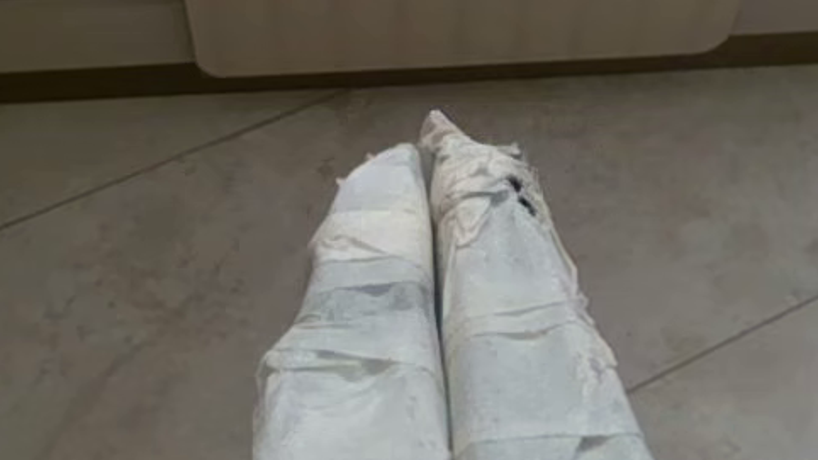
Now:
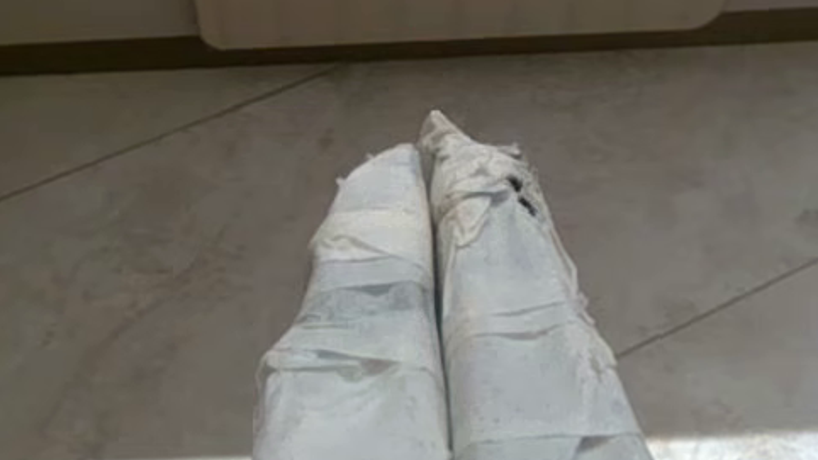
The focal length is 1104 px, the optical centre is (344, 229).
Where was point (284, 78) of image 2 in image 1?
[282, 105]
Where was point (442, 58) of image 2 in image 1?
[443, 84]
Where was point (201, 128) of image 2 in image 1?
[197, 156]
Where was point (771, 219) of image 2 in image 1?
[779, 249]
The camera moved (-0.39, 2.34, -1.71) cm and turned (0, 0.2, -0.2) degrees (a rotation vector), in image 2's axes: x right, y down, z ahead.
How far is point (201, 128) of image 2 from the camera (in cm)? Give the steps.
In image 1: (197, 156)
Lens distortion: small
Corrected for the turn = (197, 156) rotated by (0, -0.2, 0.2) degrees = (193, 155)
Parallax in y = 155 − 128 = 27 px
Pixels from centre = 155 − 229 = -74 px
Depth = (focal length × move down − pixels from centre × move ahead) / parallax = (1104 × 2.34 − (-74) × (-1.71)) / 27 = (2583.36 − 126.54) / 27 = 2456.82 / 27 = 91.0 cm
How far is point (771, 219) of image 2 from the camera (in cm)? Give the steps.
In image 1: (779, 249)
Lens distortion: small
Corrected for the turn = (779, 249) rotated by (0, -0.2, 0.2) degrees = (774, 250)
Parallax in y = 250 − 219 = 31 px
Pixels from centre = 250 − 229 = 21 px
Depth = (focal length × move down − pixels from centre × move ahead) / parallax = (1104 × 2.34 − 21 × (-1.71)) / 31 = (2583.36 − (-35.91)) / 31 = 2619.27 / 31 = 84.5 cm
